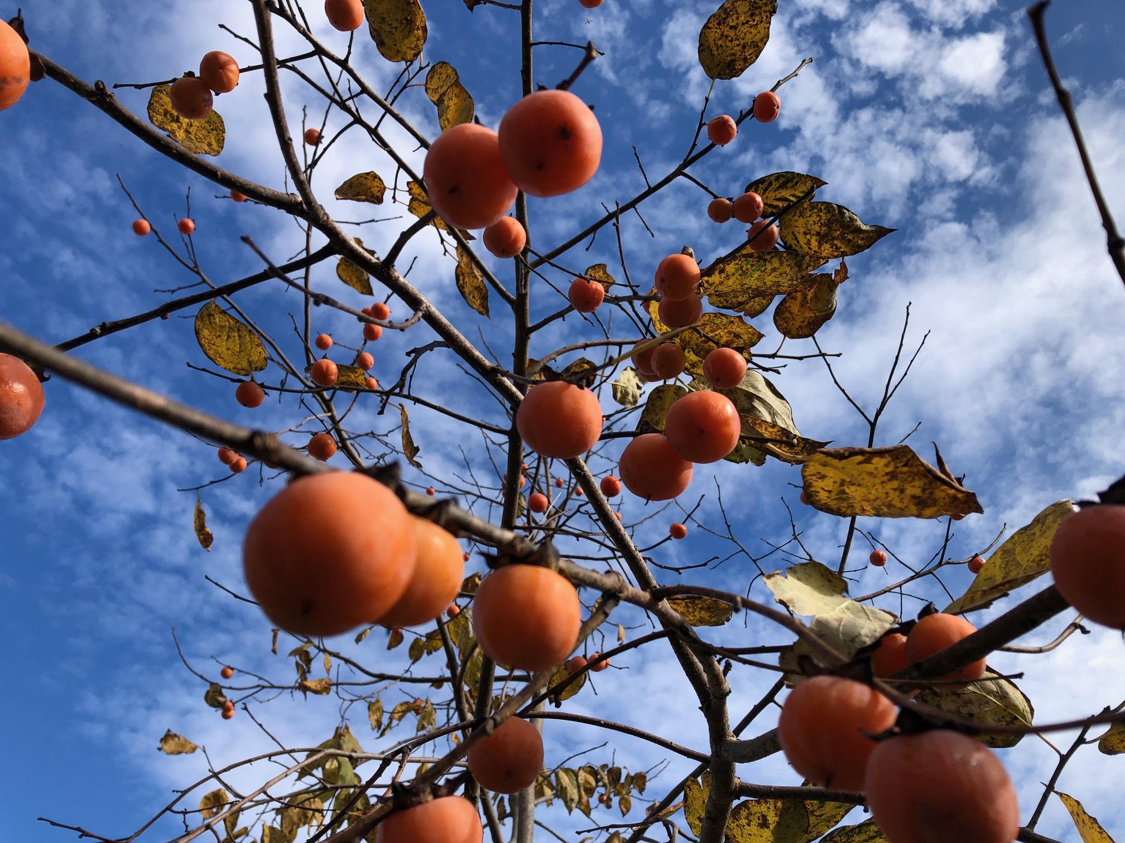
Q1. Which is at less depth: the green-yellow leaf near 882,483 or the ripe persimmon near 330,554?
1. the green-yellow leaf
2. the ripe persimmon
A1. 2

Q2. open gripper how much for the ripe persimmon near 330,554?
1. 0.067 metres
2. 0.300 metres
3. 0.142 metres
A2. 1

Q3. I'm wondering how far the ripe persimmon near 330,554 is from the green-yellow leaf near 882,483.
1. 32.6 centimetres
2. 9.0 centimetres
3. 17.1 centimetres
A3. 1

